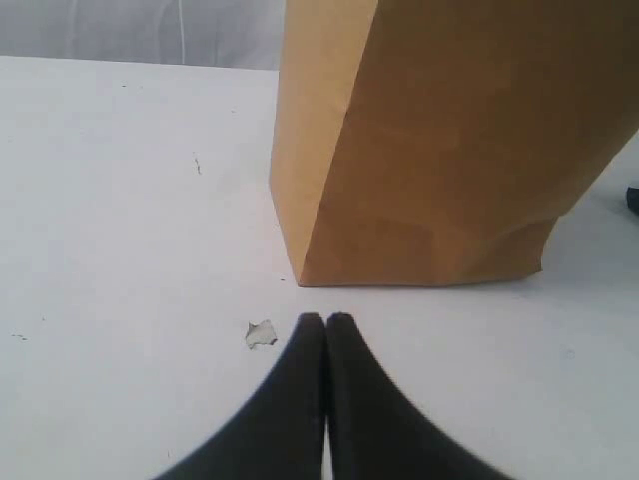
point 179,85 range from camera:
61.3 centimetres.
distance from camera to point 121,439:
24.1 centimetres.
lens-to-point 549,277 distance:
42.1 centimetres.
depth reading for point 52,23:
63.0 centimetres.
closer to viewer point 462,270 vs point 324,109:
Point 324,109.
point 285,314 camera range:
32.8 centimetres.
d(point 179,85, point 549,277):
46.8 centimetres.
